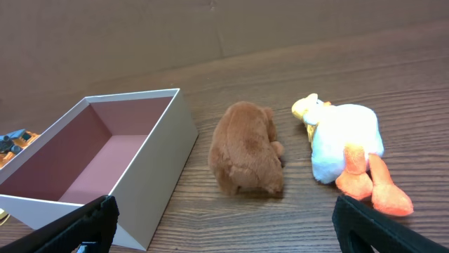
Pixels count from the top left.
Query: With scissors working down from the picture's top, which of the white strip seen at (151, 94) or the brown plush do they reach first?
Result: the white strip
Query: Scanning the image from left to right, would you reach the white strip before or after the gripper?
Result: before
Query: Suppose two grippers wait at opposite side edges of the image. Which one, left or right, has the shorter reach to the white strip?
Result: left
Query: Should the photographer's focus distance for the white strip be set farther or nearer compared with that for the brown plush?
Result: farther
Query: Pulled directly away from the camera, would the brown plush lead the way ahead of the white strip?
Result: no
